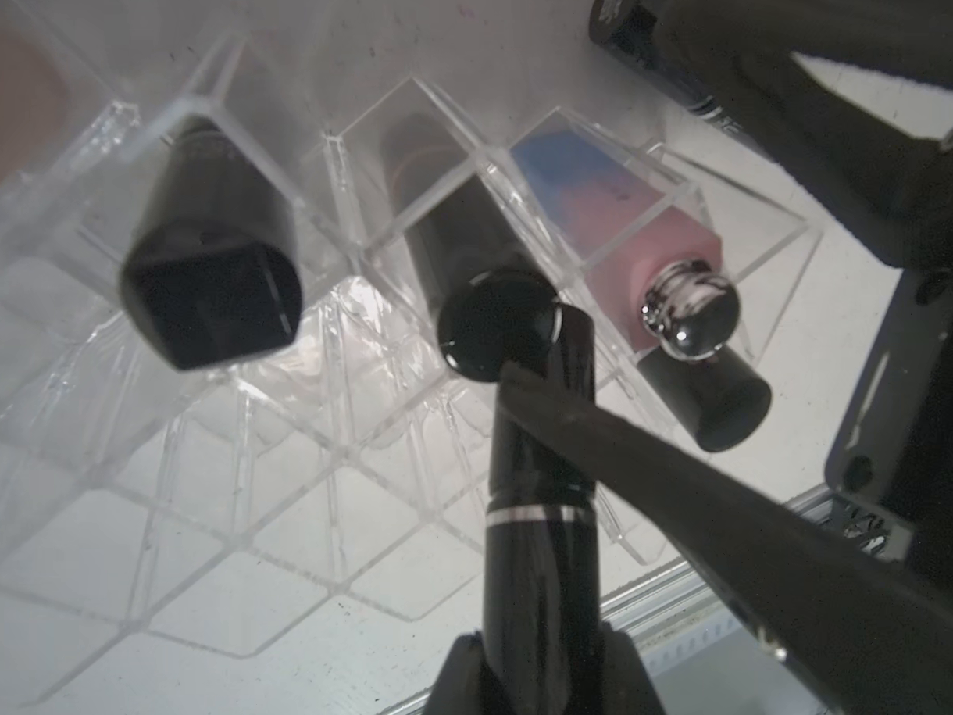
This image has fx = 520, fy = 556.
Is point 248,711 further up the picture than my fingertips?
no
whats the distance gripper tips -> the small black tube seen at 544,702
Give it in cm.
1.9 centimetres
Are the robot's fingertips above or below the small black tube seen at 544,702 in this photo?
above
